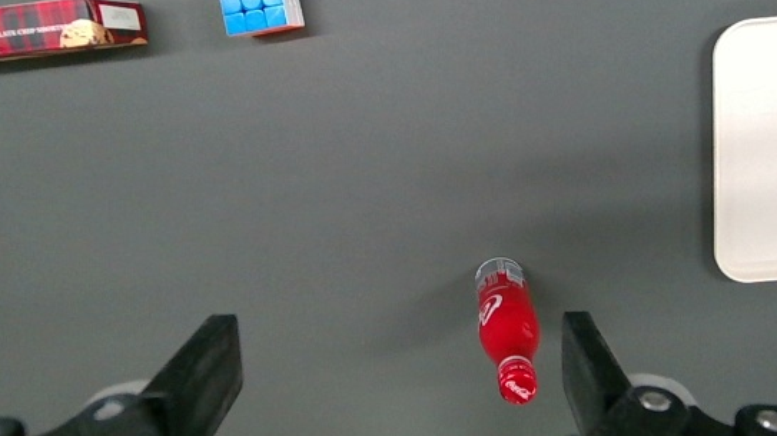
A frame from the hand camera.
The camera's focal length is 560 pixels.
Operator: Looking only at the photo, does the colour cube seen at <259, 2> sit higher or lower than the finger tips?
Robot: higher
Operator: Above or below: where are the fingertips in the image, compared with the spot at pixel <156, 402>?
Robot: above
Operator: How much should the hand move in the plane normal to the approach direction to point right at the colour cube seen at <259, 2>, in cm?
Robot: 14.1 centimeters left, then 11.5 centimeters up
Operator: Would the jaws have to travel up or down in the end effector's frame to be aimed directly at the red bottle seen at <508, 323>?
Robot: down
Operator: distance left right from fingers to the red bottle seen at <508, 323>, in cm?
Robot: 7.3 centimeters right
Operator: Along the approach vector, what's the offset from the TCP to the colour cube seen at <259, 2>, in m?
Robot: about 0.342 meters
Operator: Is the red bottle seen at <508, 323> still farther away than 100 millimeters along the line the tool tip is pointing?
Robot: yes
